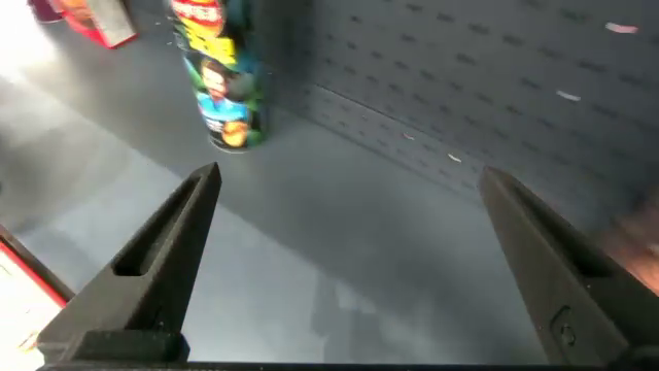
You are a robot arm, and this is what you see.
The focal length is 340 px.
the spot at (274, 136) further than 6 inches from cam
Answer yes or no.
yes

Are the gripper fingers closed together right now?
No, they're apart.

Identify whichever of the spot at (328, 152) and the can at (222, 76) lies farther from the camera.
the spot at (328, 152)

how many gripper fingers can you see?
There are two gripper fingers in view.

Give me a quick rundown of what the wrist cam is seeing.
A grey surface meets a grey panel with rows of small slots, and a colorful printed cylinder stands near the top left. Two dark gripper fingers are open in the foreground. Parts of red and white objects show at the left edge.

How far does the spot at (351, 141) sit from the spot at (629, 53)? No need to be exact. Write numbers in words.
ten inches

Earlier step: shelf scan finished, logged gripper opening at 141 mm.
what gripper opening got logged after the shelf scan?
141 mm

